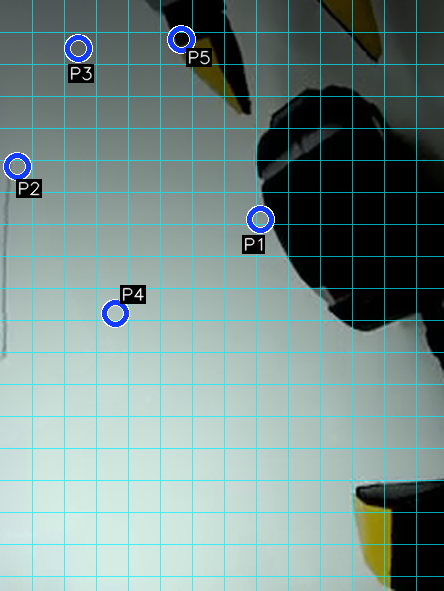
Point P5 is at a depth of 200 millimeters.
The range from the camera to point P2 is 514 millimeters.
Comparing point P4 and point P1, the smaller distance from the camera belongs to point P1.
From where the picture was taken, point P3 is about 437 millimeters away.
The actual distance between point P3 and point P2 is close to 182 millimeters.
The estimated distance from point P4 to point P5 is 203 millimeters.
